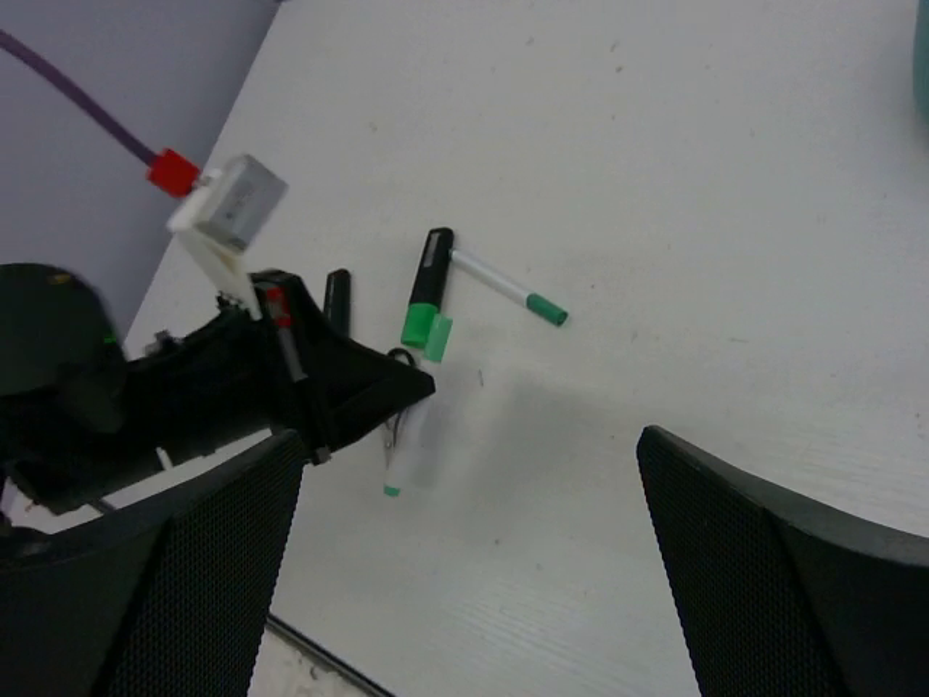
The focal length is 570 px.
- Left or right: where is the held pen located at x=402, y=462 relative to the jaws?
- Left.
- What is the projected distance from the fingertips to the held pen located at x=402, y=462 along the approach direction? Use mm. No need to be exact.
- 131mm.
